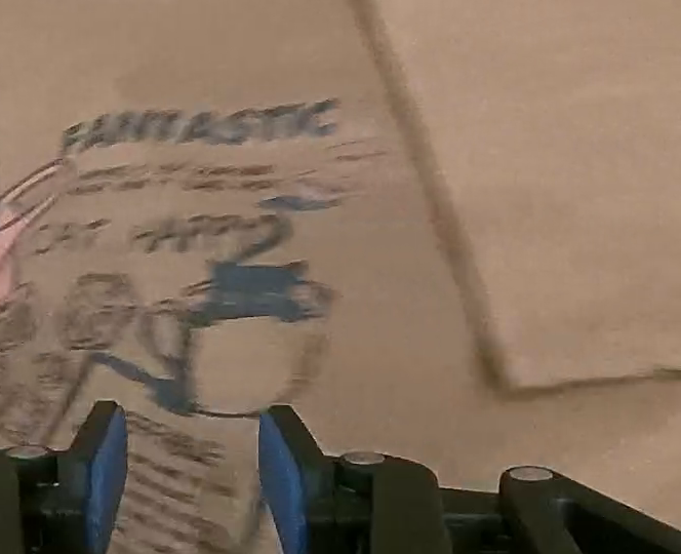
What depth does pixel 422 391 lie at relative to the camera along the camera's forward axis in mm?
234

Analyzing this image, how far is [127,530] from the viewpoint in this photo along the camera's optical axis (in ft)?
0.747

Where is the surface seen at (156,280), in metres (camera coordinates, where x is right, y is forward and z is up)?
(-0.064, 0.265, -0.001)

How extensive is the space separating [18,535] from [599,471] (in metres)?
0.185

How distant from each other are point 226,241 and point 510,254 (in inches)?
3.84

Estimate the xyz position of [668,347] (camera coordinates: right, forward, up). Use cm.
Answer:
(10.4, 22.7, -2.2)

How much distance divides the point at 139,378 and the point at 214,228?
0.195ft

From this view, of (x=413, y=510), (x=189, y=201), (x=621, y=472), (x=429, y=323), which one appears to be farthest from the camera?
(x=189, y=201)

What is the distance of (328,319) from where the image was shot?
248 millimetres

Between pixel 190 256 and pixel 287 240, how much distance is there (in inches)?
1.39

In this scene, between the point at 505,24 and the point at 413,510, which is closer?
the point at 413,510

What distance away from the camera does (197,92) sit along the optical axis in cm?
29.9

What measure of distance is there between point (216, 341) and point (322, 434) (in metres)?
0.048

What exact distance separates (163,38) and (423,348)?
7.03 inches

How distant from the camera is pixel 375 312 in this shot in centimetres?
24.7

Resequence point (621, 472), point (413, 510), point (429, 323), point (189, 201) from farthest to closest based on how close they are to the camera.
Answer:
1. point (189, 201)
2. point (429, 323)
3. point (621, 472)
4. point (413, 510)

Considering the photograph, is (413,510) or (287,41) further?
(287,41)

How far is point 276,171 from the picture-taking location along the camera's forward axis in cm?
27.6

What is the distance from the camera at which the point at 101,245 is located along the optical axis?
276mm

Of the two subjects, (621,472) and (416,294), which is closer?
(621,472)

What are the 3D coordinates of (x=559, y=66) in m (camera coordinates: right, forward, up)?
(0.085, 0.276, 0.078)

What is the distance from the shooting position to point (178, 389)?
246 millimetres

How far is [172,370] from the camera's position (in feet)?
0.818
